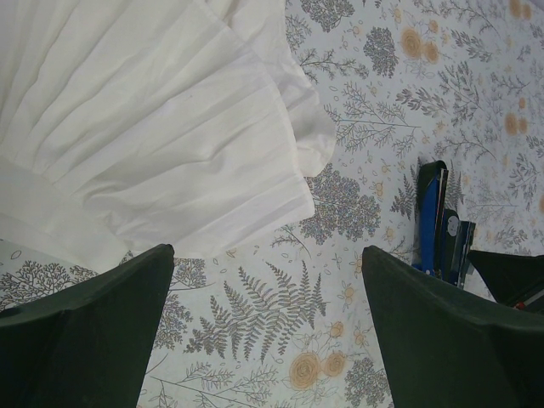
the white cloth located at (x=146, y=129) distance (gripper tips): 15.7 centimeters
